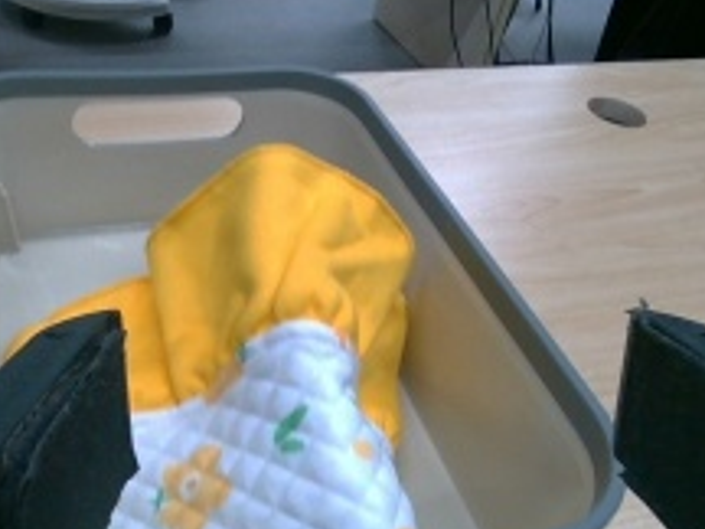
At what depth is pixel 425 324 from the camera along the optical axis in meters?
0.303

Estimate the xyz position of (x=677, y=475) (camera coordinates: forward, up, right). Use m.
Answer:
(0.089, -0.026, 0.040)

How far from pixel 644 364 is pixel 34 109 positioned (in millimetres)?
305

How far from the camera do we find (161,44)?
6.087ft

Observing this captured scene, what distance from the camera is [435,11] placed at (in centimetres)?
189.7

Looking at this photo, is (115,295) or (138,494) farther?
(115,295)

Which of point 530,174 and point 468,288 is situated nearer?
point 468,288

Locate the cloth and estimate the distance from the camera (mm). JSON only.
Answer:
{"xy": [275, 269], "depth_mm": 233}

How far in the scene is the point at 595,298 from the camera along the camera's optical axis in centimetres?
41.1

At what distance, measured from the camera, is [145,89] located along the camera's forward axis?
0.337 m

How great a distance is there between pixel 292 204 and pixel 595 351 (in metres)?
0.205

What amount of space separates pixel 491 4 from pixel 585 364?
1.458 meters

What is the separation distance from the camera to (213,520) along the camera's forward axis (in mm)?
203

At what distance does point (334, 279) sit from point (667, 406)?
0.153m

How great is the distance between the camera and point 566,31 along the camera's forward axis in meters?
1.939

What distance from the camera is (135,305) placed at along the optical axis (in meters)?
0.280

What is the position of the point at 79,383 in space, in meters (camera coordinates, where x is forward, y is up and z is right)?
(0.079, -0.014, -0.031)
